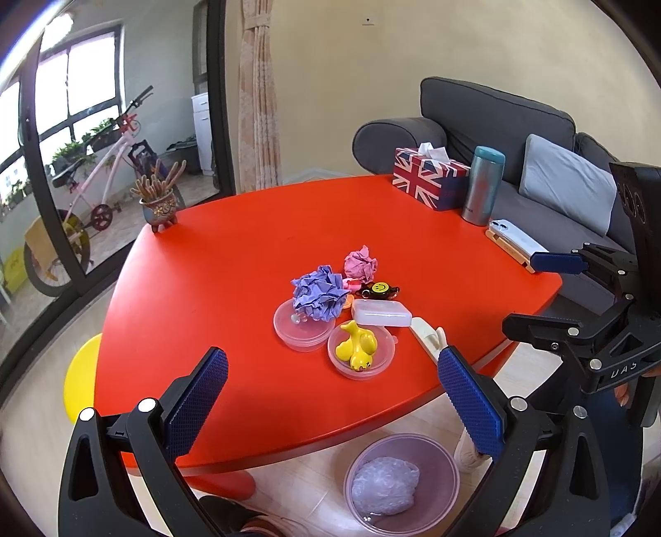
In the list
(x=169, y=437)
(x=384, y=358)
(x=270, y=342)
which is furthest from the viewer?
(x=270, y=342)

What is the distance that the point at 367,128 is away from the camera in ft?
2.254

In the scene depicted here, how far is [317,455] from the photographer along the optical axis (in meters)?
0.539

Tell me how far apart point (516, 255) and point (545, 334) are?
341 mm

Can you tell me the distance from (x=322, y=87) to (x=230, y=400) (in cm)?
189.0

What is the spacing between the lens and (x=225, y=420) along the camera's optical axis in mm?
182

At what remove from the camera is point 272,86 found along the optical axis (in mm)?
1047

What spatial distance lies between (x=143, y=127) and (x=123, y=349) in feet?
9.101

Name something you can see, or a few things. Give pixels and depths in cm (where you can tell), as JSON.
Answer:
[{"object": "clear round lid", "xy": [303, 326]}, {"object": "red table", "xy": [248, 256], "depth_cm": 36.0}]

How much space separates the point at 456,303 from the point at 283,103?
177.4cm

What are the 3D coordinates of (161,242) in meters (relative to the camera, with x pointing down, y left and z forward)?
(-0.072, 0.322, 0.393)

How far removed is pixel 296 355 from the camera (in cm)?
23.9

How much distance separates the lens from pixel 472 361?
230mm

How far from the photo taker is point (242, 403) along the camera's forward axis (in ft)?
0.645

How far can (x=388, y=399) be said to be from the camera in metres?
0.204

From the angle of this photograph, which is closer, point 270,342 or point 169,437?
point 169,437

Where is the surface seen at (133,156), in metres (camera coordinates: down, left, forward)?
(-0.762, 1.227, 1.053)

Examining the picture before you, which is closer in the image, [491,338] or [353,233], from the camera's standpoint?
[491,338]
